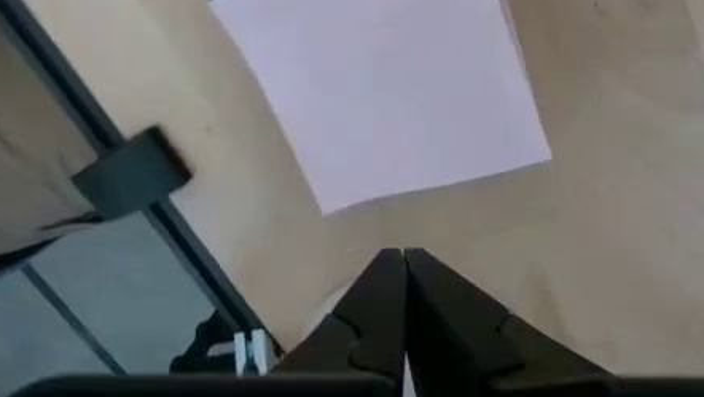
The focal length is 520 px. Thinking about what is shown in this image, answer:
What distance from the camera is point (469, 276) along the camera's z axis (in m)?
0.19

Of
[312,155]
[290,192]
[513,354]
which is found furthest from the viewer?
[290,192]

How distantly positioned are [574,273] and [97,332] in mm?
1390

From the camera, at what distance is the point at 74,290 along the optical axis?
1.25 metres

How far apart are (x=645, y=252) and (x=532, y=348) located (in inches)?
4.93

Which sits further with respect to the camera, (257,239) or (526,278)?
(257,239)

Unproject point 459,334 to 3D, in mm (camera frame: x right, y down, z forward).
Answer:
(14, 18, 68)

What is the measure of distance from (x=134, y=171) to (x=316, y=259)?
79 millimetres

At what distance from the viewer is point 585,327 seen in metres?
0.19

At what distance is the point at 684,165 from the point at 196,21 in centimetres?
15.3

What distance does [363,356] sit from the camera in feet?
0.20

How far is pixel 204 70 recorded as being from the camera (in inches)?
6.80

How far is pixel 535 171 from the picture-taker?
0.525ft

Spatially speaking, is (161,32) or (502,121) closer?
(502,121)

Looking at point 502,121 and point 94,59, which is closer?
point 502,121

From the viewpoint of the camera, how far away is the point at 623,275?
0.17 meters

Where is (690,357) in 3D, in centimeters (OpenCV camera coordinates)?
(12.1, 5.7, 18.5)

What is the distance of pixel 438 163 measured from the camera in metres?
0.15

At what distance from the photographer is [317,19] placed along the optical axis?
5.52 inches

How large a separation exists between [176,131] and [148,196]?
3.4 cm

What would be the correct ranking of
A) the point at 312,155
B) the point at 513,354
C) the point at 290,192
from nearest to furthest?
the point at 513,354 → the point at 312,155 → the point at 290,192

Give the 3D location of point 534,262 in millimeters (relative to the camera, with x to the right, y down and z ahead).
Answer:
(63, 22, 180)

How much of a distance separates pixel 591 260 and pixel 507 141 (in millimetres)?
61
